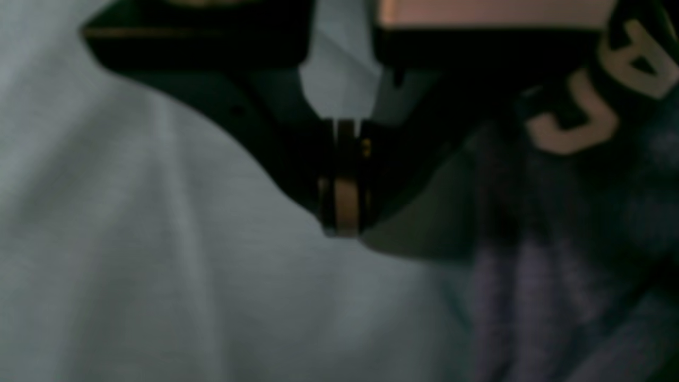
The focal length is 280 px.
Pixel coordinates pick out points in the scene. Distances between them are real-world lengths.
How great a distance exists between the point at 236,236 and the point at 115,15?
0.098m

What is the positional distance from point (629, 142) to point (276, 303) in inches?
6.95

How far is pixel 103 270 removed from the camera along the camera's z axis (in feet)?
0.406

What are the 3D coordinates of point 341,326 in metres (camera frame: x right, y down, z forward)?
(0.001, 0.060, 0.126)

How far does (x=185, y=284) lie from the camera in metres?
0.125

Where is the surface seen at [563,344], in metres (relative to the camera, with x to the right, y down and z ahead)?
(0.099, 0.068, 0.127)

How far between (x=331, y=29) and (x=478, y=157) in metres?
0.089

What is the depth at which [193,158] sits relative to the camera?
12.7cm

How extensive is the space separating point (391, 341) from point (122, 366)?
4.57 inches

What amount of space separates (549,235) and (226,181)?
144 mm

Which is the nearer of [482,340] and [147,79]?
[147,79]

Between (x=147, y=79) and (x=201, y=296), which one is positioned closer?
(x=147, y=79)

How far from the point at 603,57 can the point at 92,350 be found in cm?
26.3

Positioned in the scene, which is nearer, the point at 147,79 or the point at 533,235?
the point at 147,79

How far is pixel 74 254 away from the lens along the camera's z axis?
12.4 cm

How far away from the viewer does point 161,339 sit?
0.123 metres

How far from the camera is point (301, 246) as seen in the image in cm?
12.7

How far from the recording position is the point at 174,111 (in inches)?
5.04

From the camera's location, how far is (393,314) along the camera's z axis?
12.7cm

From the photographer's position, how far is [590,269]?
0.406 feet

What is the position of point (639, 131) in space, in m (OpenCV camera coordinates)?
(0.138, -0.027, 0.130)
